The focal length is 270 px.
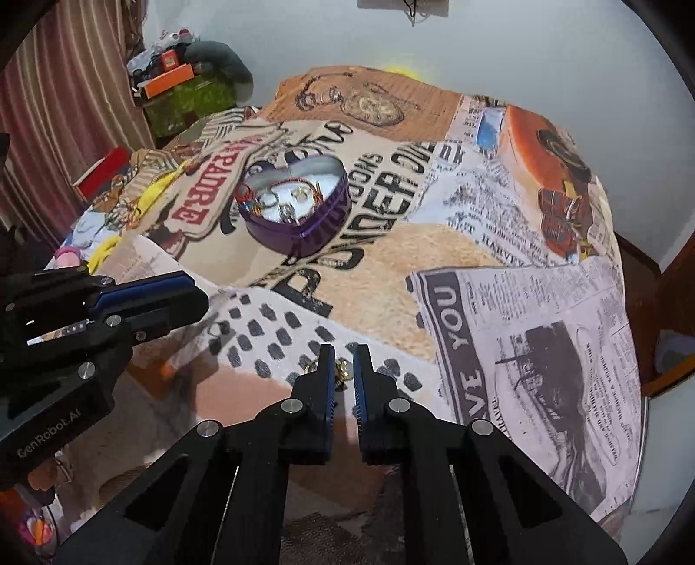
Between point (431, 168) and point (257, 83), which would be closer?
point (431, 168)

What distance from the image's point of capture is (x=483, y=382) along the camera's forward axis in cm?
13.3

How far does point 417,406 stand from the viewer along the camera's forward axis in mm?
77

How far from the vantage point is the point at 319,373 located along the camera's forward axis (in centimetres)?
9.5

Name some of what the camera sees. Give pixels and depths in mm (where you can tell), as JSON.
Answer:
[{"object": "gold ring", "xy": [343, 368]}, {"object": "tin", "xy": [300, 230], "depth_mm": 192}]

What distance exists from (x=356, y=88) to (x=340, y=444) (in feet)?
2.004

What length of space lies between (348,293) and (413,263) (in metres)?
0.050

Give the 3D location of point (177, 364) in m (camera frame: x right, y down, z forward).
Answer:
(-0.094, 0.045, 0.133)

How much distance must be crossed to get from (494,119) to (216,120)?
98.0cm

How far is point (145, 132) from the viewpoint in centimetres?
117.5

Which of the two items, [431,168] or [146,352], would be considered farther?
[431,168]

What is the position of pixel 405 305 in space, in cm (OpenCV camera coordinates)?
(3.9, 1.1, 15.6)

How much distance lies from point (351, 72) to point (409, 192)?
0.507 meters

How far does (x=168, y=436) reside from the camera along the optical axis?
102 millimetres

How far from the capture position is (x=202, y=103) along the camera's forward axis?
44.35 inches

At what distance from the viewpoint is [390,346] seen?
0.142 metres

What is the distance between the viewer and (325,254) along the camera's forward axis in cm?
19.7

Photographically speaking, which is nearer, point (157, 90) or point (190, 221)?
point (190, 221)
